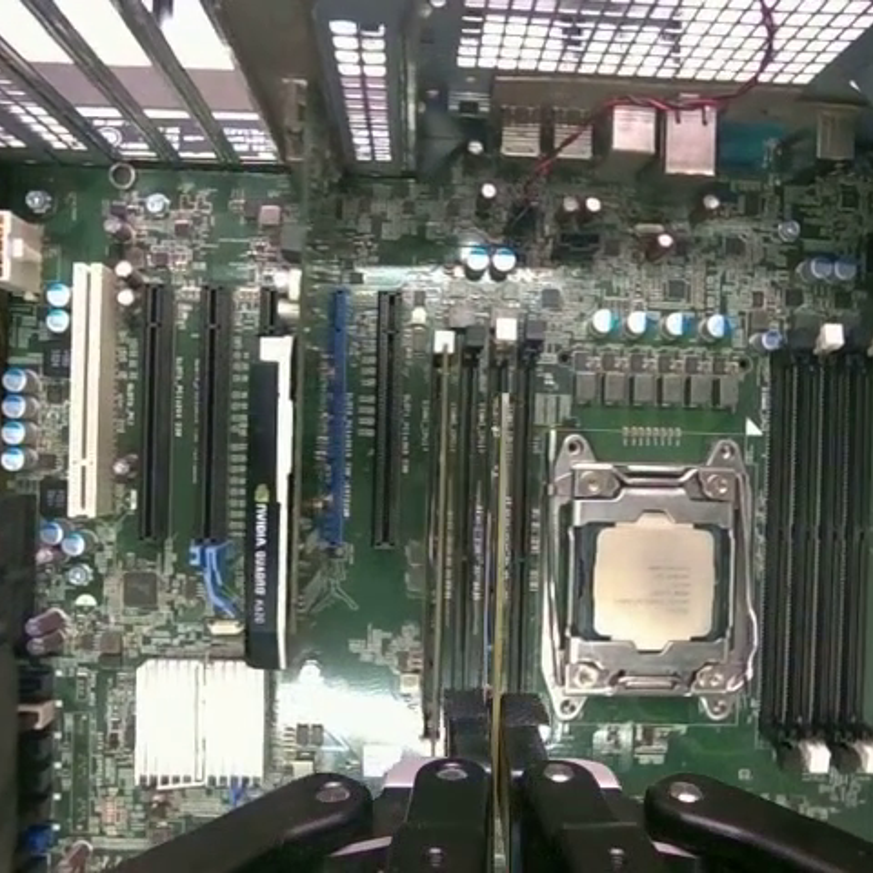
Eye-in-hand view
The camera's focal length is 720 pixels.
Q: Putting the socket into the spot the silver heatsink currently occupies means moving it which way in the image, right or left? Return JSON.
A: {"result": "left"}
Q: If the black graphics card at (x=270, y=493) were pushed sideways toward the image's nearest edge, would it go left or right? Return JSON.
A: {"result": "left"}
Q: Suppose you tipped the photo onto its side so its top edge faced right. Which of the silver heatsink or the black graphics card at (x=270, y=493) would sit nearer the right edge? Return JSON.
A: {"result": "the black graphics card"}
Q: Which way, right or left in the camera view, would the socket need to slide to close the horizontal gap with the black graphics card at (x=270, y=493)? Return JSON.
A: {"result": "left"}
